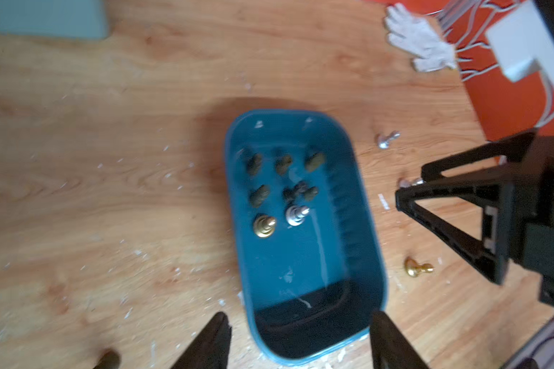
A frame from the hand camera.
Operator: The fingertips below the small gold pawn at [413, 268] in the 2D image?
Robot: yes
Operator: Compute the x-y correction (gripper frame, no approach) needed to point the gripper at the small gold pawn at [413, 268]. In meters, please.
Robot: right 0.179 and down 0.183
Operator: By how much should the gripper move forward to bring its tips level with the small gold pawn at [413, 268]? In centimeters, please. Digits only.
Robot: 21.3
